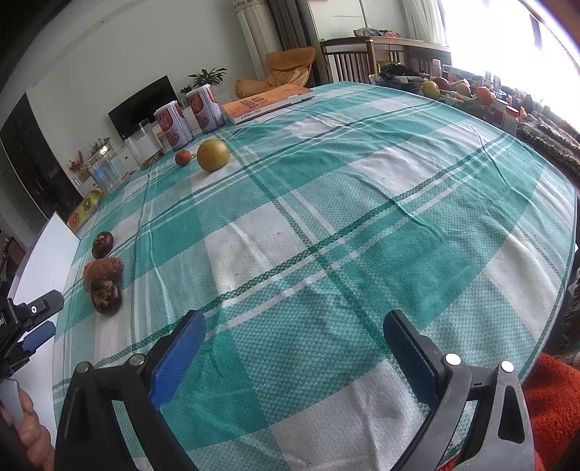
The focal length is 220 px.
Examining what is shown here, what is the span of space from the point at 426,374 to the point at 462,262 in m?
0.105

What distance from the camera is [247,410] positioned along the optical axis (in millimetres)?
104

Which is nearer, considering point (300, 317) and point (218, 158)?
point (300, 317)

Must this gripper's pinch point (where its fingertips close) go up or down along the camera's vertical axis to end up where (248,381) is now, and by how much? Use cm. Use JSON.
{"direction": "down", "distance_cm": 4.3}

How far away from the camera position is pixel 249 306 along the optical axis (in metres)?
0.149

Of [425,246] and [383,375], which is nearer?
[383,375]

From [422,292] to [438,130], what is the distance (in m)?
0.278

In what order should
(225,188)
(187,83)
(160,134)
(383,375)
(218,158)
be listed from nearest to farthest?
(383,375) → (225,188) → (218,158) → (160,134) → (187,83)

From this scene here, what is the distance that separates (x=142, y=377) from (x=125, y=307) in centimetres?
16.7

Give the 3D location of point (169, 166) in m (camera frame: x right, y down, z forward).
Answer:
(-0.259, -0.174, 0.393)

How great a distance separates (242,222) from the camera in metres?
0.209

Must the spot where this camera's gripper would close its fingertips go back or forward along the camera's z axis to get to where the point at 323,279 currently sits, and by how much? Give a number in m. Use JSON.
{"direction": "forward", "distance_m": 0.020}

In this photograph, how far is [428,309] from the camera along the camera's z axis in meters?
0.117

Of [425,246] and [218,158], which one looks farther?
[218,158]

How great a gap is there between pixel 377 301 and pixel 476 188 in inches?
6.61

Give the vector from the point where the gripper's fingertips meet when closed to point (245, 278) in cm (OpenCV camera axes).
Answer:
(-3.7, -1.4, 3.6)

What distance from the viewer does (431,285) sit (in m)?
0.125

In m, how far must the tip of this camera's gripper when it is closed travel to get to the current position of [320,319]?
0.017

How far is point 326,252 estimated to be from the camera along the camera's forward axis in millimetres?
163

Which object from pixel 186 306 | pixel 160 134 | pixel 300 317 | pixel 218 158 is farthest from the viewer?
pixel 160 134

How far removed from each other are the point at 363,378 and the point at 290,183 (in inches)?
7.70

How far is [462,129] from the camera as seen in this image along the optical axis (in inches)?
9.58

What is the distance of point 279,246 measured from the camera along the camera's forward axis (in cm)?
17.8

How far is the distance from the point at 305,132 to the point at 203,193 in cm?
18.0

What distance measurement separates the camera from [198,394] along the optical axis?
11.3 centimetres

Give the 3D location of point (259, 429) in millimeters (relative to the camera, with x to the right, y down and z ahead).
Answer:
(-19, 102, 95)

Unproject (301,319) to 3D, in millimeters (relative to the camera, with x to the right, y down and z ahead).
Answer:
(5, 44, 135)
